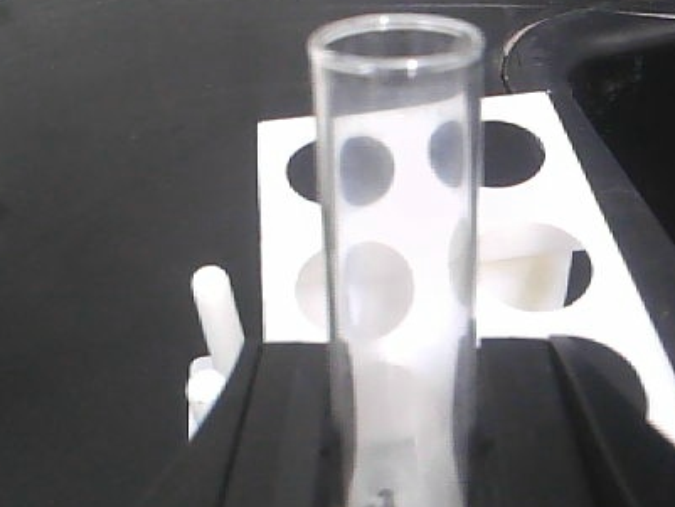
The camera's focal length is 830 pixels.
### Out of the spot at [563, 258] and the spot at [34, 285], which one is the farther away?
spot at [34, 285]

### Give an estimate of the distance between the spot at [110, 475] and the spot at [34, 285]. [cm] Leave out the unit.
8.0

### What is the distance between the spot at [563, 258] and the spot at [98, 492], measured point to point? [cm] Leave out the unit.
15.3

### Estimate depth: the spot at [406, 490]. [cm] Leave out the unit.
10.9

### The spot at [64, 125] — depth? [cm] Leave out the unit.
34.8

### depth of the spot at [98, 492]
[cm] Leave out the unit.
24.6

